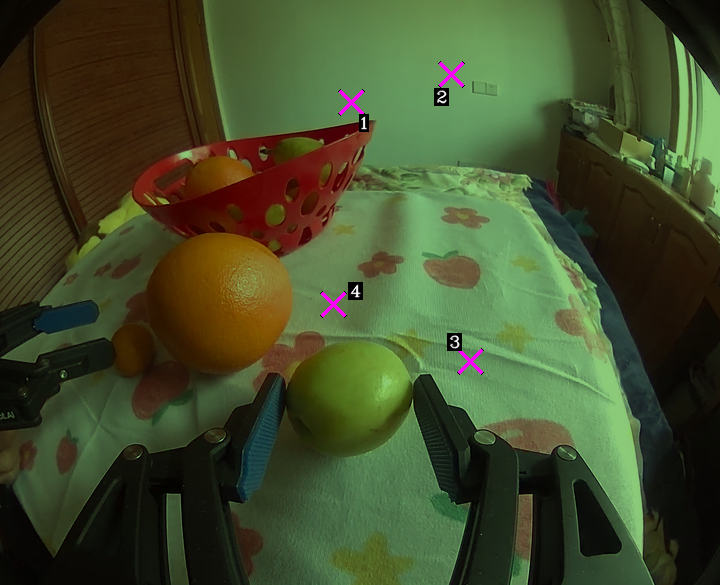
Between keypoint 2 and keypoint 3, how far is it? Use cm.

202.6 cm

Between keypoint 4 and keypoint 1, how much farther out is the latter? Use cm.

151.4 cm

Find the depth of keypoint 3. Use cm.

15.9 cm

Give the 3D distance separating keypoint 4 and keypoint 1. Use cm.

201.5 cm

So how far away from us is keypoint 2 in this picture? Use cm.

145.1 cm

